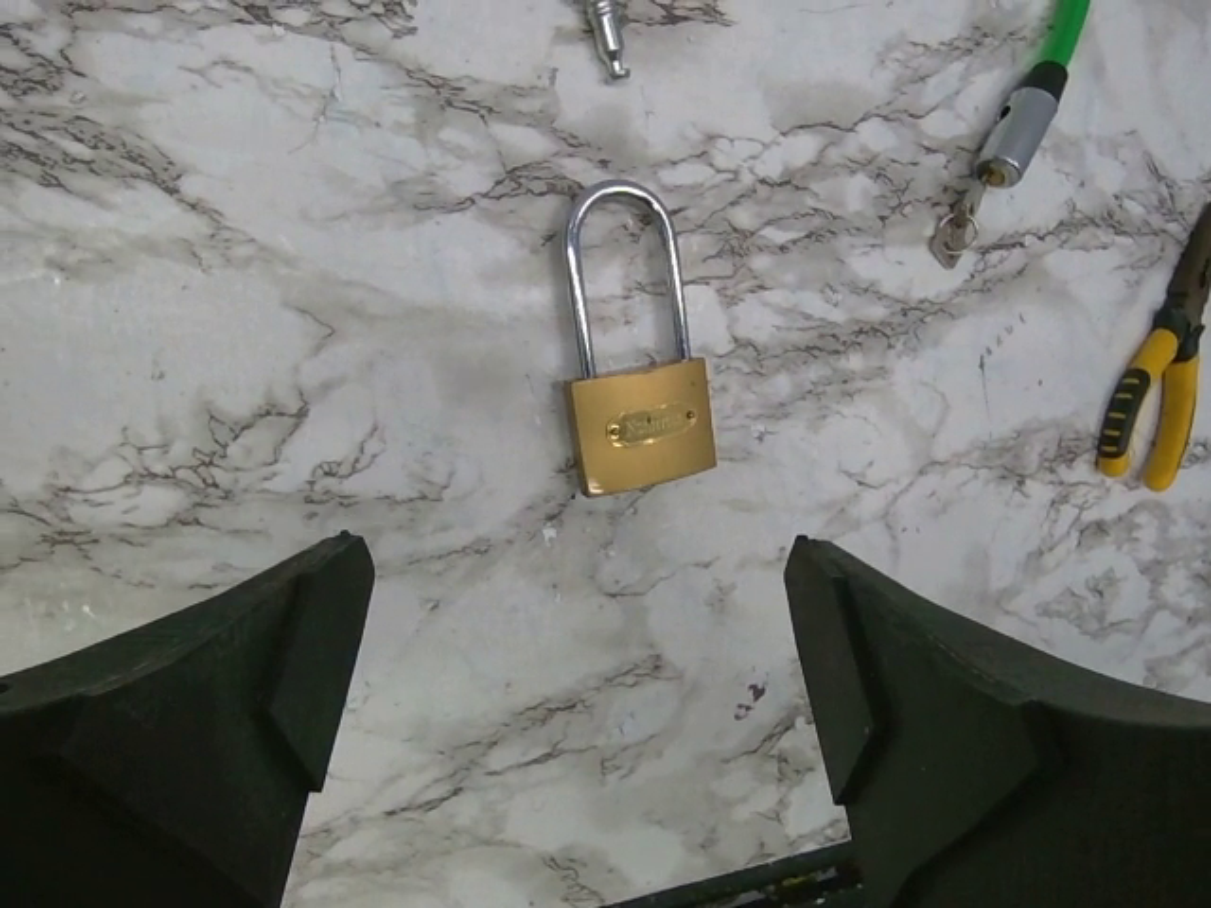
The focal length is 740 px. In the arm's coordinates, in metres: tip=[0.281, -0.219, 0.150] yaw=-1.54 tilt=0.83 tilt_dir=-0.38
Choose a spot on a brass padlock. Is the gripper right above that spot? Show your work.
Brass padlock: at (640, 424)
Going straight down, the gripper lands at: (446, 470)
Error right in the picture ≈ 0.070 m
Error up in the picture ≈ 0.015 m
Picture right, in the arm's axes = (cos(yaw), sin(yaw)) = (cos(-1.54), sin(-1.54)) = (0.031, -1.000)
Picture up, in the arm's axes = (-sin(yaw), cos(yaw)) = (1.000, 0.031)
Move = error right × picture right + error up × picture up = 0.070 × (0.031, -1.000) + 0.015 × (1.000, 0.031) = (0.017, -0.070) m
Target = tip + move = (0.281, -0.219) + (0.017, -0.070) = (0.298, -0.289) m
Length of the move = √(0.017² + (-0.070)²) = 0.072 m
Lined up (within 0.02 m)? 0.072 ≥ 0.02, so no
